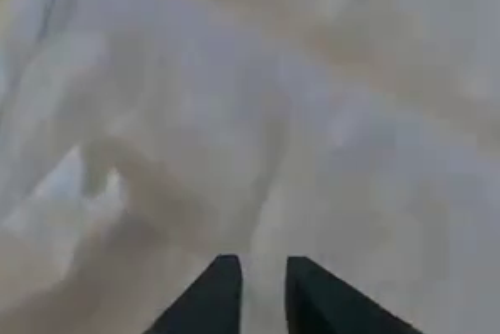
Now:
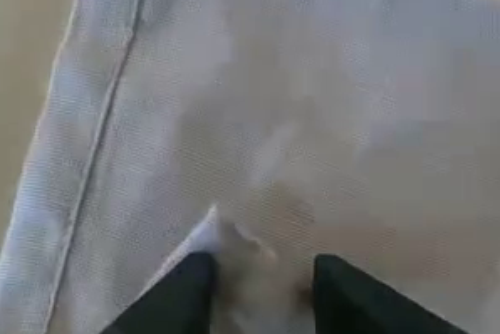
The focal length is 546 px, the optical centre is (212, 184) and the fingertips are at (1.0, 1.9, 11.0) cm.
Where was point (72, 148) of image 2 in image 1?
out of view
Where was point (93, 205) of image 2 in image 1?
out of view
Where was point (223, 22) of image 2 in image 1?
[100, 34]
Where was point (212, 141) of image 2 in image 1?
[81, 109]
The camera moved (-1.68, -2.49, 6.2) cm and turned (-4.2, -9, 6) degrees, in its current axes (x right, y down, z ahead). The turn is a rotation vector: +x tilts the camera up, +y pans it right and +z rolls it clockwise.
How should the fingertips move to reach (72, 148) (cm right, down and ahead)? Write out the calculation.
Match in image 1: out of view, so can't triangulate
Depth by eye ≈ 11.3 cm
Right of the camera = (x - centre x) · depth / focal length = (72 - 212) · 11.3 / 546 = -2.9 cm
Down from the camera = (y - centre y) · depth / focal length = (148 - 184) · 11.3 / 546 = -0.7 cm
Offset = (right, down, depth) - fingertips = (-2.9, -0.7, 11.3) - (1.0, 1.9, 11.0) = (-3.9, -2.6, 0.3) cm
Between the fingers? no
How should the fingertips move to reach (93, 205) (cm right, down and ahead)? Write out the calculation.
Match in image 1: out of view, so can't triangulate
Depth by eye ≈ 11.3 cm
Right of the camera = (x - centre x) · depth / focal length = (93 - 212) · 11.3 / 546 = -2.5 cm
Down from the camera = (y - centre y) · depth / focal length = (205 - 184) · 11.3 / 546 = 0.4 cm
Offset = (right, down, depth) - fingertips = (-2.5, 0.4, 11.3) - (1.0, 1.9, 11.0) = (-3.5, -1.5, 0.3) cm
Between the fingers? maybe
